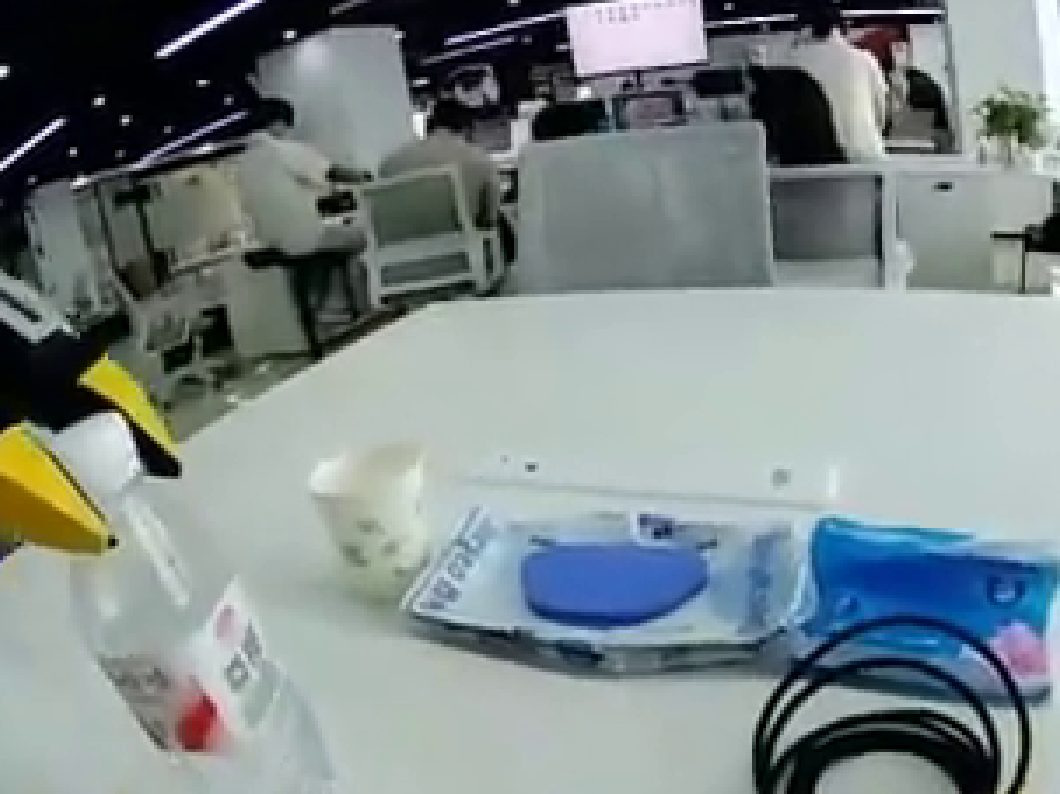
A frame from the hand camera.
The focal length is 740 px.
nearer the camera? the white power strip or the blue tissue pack The blue tissue pack
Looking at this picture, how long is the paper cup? 101 millimeters
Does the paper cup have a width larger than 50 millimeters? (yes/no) Yes
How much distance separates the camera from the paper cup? 452 millimeters
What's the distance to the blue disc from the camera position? 433 millimeters
